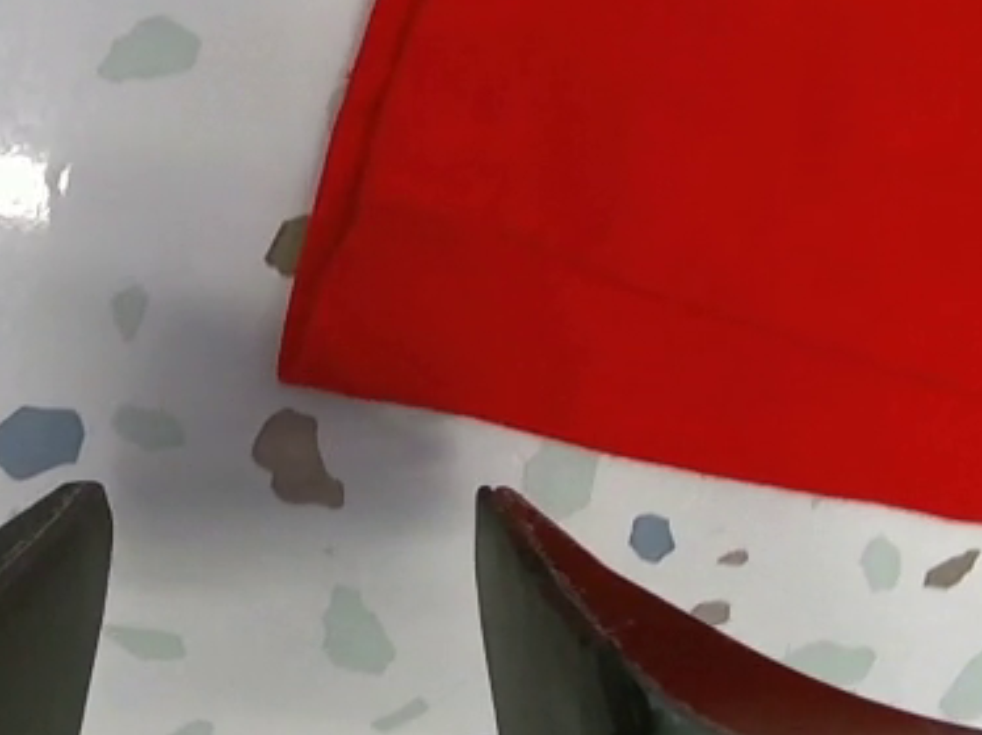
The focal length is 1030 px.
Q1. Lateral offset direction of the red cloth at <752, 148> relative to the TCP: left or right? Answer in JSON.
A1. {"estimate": "right"}

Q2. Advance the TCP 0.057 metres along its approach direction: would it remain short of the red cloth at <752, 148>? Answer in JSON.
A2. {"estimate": false}

